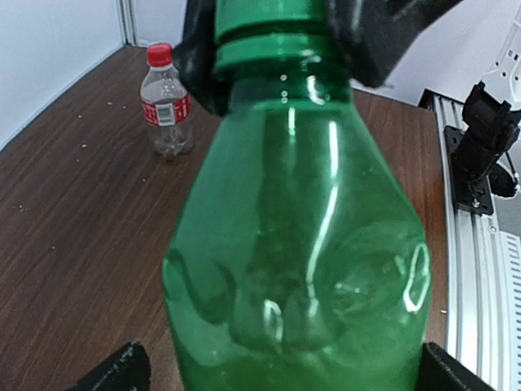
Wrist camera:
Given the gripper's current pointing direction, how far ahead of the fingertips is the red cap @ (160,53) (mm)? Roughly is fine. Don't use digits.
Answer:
Three hundred eleven millimetres
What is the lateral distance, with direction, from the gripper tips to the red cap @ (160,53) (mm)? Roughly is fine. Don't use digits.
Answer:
One hundred thirty-eight millimetres to the left
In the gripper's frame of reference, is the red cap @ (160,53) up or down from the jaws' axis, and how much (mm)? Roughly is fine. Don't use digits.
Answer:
Eighty-five millimetres up
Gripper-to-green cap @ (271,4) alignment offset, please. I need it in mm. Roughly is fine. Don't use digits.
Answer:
Two millimetres to the left, ninety-four millimetres up
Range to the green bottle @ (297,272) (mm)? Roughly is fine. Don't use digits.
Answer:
Fifty-six millimetres
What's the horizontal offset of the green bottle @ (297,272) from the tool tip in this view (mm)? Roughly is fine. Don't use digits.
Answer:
Two millimetres to the right
